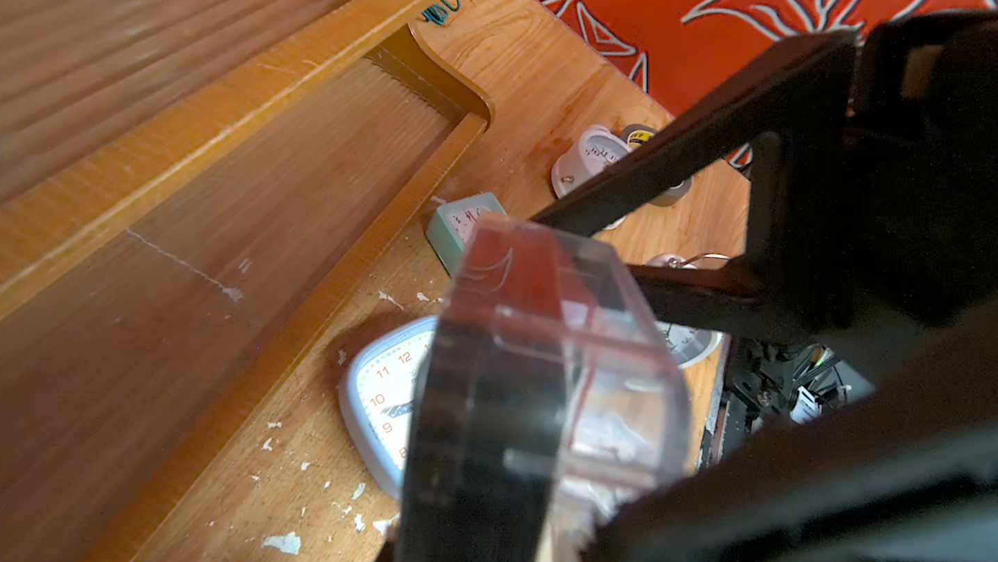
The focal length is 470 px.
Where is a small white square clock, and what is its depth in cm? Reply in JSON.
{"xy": [452, 228], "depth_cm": 35.1}
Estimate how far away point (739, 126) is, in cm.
10.0
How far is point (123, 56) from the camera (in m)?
0.159
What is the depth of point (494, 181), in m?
0.434
